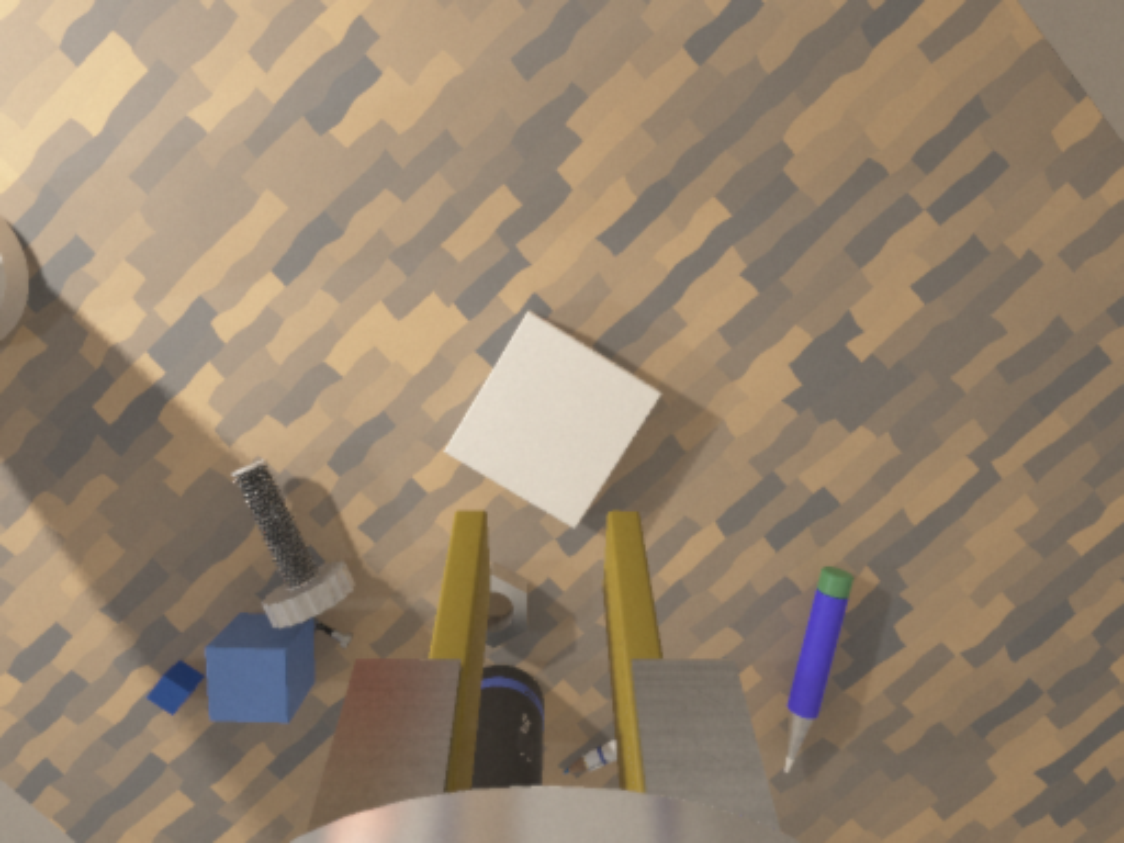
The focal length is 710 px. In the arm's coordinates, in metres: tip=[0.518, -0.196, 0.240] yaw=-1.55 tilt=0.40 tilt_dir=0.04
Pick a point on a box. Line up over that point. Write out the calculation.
Box: pixel (552, 420)
Where the gripper would land: (552, 405)
Error right in the image ≈ 0.000 m
Error up in the image ≈ -0.008 m
Image right, in the arm's axes = (cos(yaw), sin(yaw)) = (cos(-1.55), sin(-1.55)) = (0.021, -1.000)
Image up, in the arm's axes = (-sin(yaw), cos(yaw)) = (1.000, 0.021)
Move = error right × image right + error up × image up = 0.000 × (0.021, -1.000) + (-0.008) × (1.000, 0.021) = (-0.008, 0.000) m
New position = tip + move = (0.518, -0.196) + (-0.008, 0.000) = (0.510, -0.196) m
Length of the move = √((-0.008)² + 0.000²) = 0.008 m
Lined up to begin with (within 0.02 m)? 0.008 < 0.02, so yes
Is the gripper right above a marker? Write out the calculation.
Marker: pixel (817, 655)
Where the gripper would land: (552, 405)
Error right in the image ≈ 0.155 m
Error up in the image ≈ -0.146 m
Image right, in the arm's axes = (cos(yaw), sin(yaw)) = (cos(-1.55), sin(-1.55)) = (0.021, -1.000)
Image up, in the arm's axes = (-sin(yaw), cos(yaw)) = (1.000, 0.021)
Move = error right × image right + error up × image up = 0.155 × (0.021, -1.000) + (-0.146) × (1.000, 0.021) = (-0.143, -0.158) m
New position = tip + move = (0.518, -0.196) + (-0.143, -0.158) = (0.375, -0.354) m
Length of the move = √((-0.143)² + (-0.158)²) = 0.213 m
Lined up (within 0.02 m)? 0.213 ≥ 0.02, so no
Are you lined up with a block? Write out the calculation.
Block: pixel (260, 670)
Where the gripper would land: (552, 405)
Error right in the image ≈ -0.157 m
Error up in the image ≈ -0.143 m
Image right, in the arm's axes = (cos(yaw), sin(yaw)) = (cos(-1.55), sin(-1.55)) = (0.021, -1.000)
Image up, in the arm's axes = (-sin(yaw), cos(yaw)) = (1.000, 0.021)
Move = error right × image right + error up × image up = -0.157 × (0.021, -1.000) + (-0.143) × (1.000, 0.021) = (-0.146, 0.154) m
New position = tip + move = (0.518, -0.196) + (-0.146, 0.154) = (0.372, -0.042) m
Length of the move = √((-0.146)² + 0.154²) = 0.212 m
Lined up (within 0.02 m)? 0.212 ≥ 0.02, so no
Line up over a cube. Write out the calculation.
Cube: pixel (176, 688)
Where the gripper would land: (552, 405)
Error right in the image ≈ -0.218 m
Error up in the image ≈ -0.168 m
Image right, in the arm's axes = (cos(yaw), sin(yaw)) = (cos(-1.55), sin(-1.55)) = (0.021, -1.000)
Image up, in the arm's axes = (-sin(yaw), cos(yaw)) = (1.000, 0.021)
Move = error right × image right + error up × image up = -0.218 × (0.021, -1.000) + (-0.168) × (1.000, 0.021) = (-0.173, 0.214) m
New position = tip + move = (0.518, -0.196) + (-0.173, 0.214) = (0.345, 0.018) m
Length of the move = √((-0.173)² + 0.214²) = 0.275 m
Lined up to begin with (within 0.02 m)? 0.275 ≥ 0.02, so no
